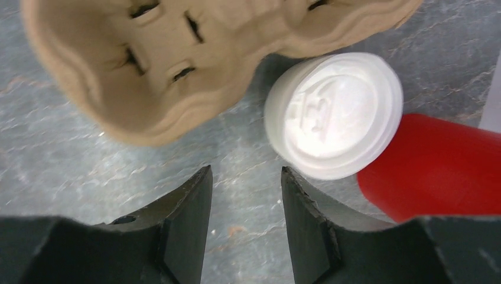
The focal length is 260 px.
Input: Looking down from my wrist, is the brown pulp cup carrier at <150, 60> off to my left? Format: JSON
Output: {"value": true}
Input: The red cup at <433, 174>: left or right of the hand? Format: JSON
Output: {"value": "right"}
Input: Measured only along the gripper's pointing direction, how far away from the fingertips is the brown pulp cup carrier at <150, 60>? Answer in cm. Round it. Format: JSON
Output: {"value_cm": 7}
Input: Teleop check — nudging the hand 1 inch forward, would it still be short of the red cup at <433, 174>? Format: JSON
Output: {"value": false}
